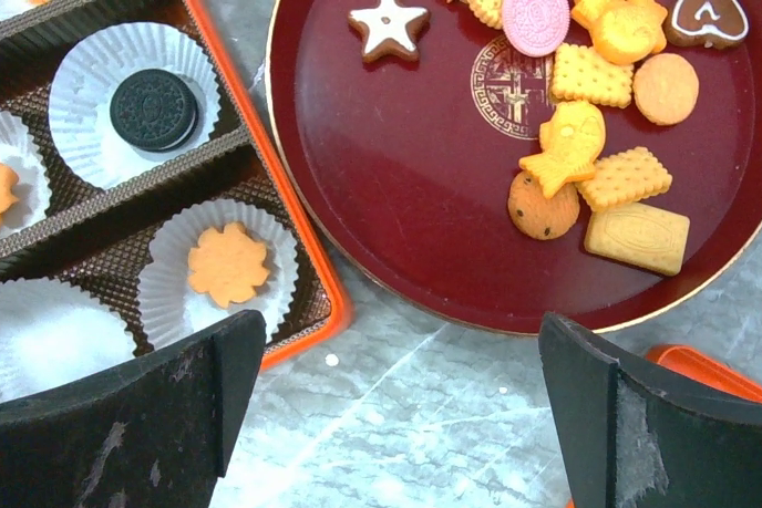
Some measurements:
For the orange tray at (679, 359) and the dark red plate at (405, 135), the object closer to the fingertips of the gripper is the dark red plate.
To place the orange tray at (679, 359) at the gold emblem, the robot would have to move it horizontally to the left in the image.
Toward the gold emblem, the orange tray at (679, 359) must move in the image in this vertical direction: up.
